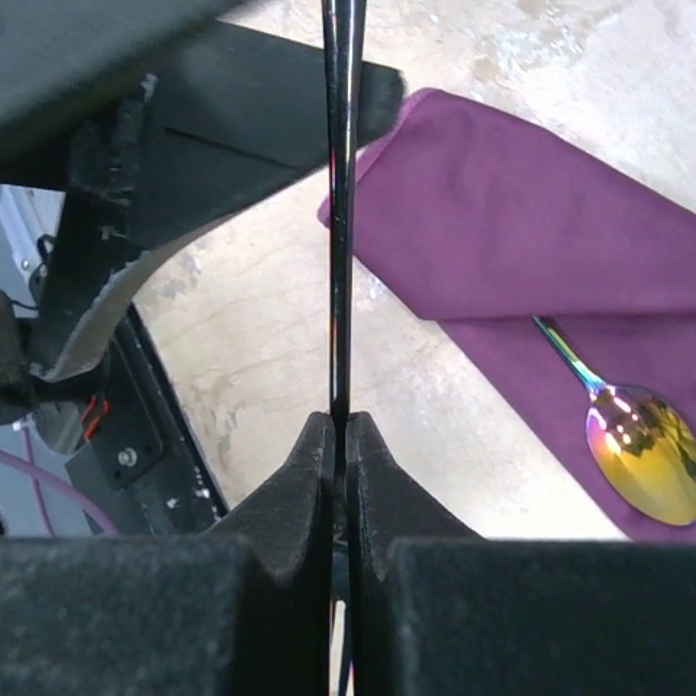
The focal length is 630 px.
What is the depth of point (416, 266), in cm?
33.1
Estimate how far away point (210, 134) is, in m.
0.147
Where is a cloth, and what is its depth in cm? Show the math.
Position in the image: (509, 232)
Endpoints: (557, 457), (691, 213)
Span in the image = √((691 - 557)² + (457 - 213)²) = 278 px
Real span ≈ 12.6 cm
Depth = focal length · real span / span in the image = 630 · 12.6 / 278 = 28.6 cm
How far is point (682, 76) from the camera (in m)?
0.282
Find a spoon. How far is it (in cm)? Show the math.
Position in the image: (641, 438)
Endpoints: (586, 435), (657, 395)
Span in the image = √((657 - 586)² + (435 - 395)²) = 81 px
Real span ≈ 3.6 cm
Depth = focal length · real span / span in the image = 630 · 3.6 / 81 = 28.0 cm
